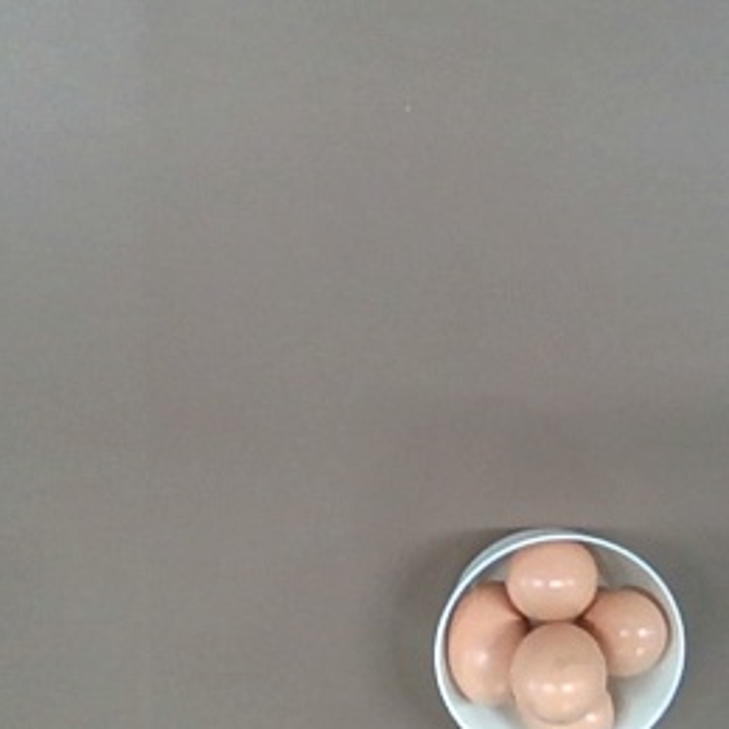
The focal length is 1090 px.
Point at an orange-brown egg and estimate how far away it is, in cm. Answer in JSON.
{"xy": [556, 674], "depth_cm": 48.4}
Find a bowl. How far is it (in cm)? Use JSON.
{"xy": [643, 696], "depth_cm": 51.6}
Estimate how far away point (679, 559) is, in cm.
55.0
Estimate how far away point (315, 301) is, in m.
0.53
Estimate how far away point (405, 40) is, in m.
0.51
